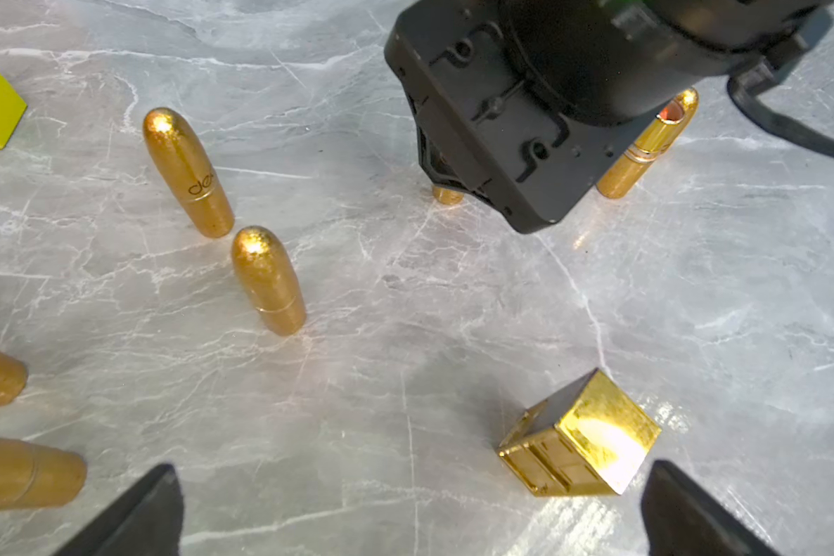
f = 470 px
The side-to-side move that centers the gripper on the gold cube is 4.6 cm right.
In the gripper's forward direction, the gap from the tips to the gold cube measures 2.9 cm.
